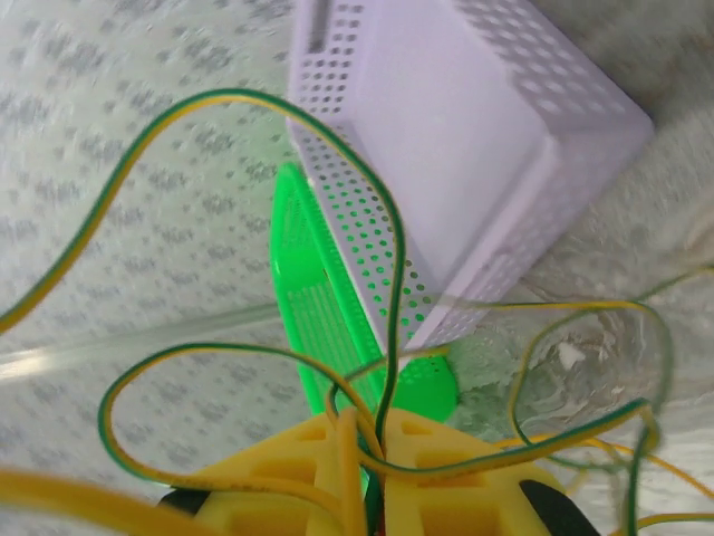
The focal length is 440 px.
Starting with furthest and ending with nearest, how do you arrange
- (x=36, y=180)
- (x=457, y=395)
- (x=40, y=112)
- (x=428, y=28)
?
(x=36, y=180) > (x=40, y=112) > (x=457, y=395) > (x=428, y=28)

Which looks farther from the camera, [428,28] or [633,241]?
[428,28]

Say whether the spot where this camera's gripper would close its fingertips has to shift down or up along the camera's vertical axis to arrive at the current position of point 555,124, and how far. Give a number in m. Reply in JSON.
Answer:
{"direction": "up", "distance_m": 0.096}

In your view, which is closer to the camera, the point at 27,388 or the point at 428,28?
the point at 428,28

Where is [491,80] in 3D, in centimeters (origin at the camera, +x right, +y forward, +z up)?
(9.6, 31.3, 13.5)

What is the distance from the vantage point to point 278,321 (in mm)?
930

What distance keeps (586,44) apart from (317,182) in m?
0.29

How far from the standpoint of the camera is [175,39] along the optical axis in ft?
1.49

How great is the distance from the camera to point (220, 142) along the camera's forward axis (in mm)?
575

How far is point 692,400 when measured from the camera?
0.740ft

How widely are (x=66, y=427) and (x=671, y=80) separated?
35.66 inches

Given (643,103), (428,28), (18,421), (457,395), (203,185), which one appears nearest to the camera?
(643,103)

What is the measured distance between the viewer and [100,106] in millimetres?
481

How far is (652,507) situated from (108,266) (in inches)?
28.46

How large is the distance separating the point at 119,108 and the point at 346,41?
0.27 m

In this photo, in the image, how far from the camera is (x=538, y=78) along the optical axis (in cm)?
20.3

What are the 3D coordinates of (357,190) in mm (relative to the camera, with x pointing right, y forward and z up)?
(-1, 484, 87)

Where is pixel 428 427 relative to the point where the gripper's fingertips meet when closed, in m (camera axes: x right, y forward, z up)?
(0.012, -0.012, 0.006)

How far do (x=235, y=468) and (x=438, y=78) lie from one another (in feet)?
1.20

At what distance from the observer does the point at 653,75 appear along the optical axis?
21.4cm

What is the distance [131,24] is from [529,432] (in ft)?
1.73

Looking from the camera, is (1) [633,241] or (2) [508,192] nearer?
(1) [633,241]

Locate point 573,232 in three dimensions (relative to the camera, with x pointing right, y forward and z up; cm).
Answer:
(13.6, 27.4, 2.3)

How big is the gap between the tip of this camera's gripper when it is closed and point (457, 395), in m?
0.37

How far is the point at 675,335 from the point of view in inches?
8.96

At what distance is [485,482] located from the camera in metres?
0.06

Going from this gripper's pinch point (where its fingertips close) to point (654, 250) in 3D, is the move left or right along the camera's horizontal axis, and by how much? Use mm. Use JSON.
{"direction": "right", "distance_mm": 156}
